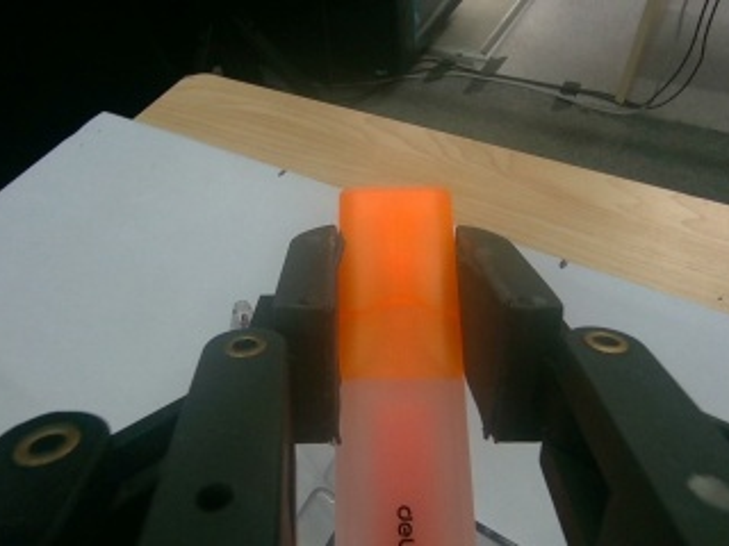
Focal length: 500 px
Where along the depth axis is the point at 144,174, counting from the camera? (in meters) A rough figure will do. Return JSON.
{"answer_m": 0.37}
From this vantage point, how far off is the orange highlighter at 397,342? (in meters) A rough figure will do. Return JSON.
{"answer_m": 0.09}
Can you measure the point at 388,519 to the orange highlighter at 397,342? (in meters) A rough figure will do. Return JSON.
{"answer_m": 0.03}
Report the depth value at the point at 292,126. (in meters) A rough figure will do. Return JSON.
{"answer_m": 0.42}
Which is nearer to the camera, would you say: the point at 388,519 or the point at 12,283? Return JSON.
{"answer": "point at 388,519"}
